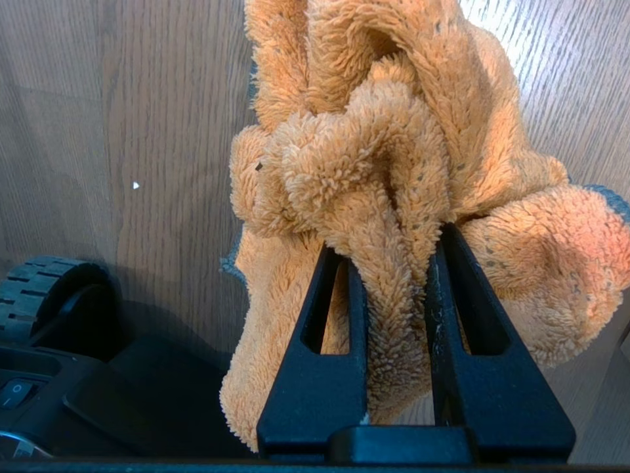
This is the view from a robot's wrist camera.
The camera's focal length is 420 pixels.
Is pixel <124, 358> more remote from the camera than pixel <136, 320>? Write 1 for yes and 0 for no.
0

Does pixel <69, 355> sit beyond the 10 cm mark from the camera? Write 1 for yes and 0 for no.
1

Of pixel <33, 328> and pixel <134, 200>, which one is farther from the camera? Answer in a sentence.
Pixel <134, 200> is more distant.

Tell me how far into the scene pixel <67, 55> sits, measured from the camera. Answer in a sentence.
The camera is 42.5 cm from pixel <67, 55>.

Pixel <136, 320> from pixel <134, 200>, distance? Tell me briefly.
About 16.3 cm apart.

